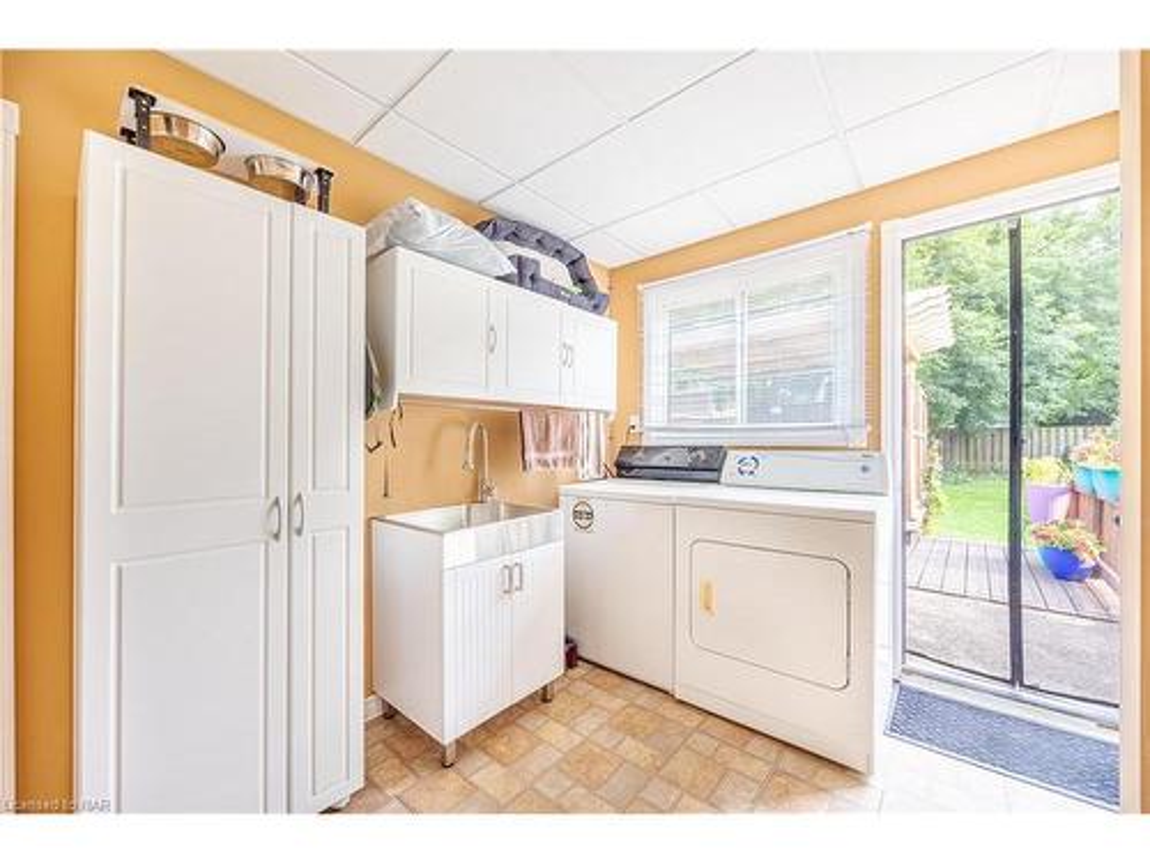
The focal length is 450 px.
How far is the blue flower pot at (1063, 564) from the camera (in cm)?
206.4
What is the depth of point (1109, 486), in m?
1.888
